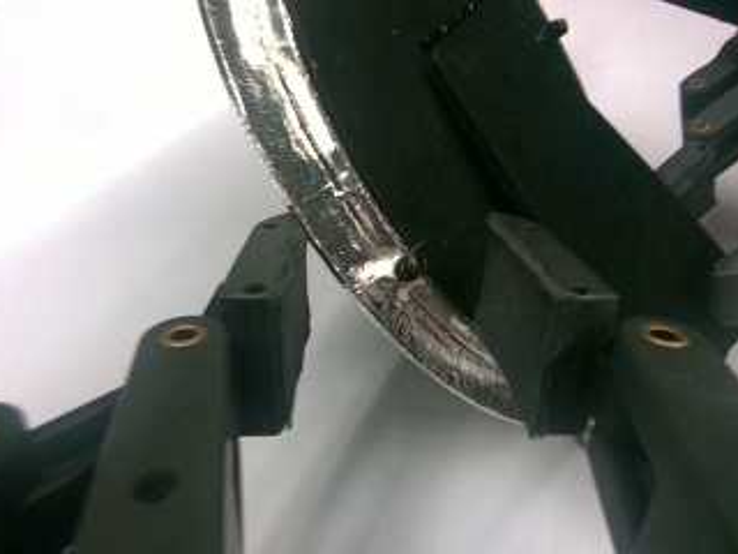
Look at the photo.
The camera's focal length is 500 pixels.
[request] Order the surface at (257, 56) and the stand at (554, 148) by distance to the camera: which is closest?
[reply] the surface at (257, 56)
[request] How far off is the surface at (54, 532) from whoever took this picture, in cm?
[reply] 6.0cm
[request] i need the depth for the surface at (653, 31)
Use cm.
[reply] 39.2cm
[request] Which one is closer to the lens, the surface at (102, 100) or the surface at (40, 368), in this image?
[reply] the surface at (40, 368)
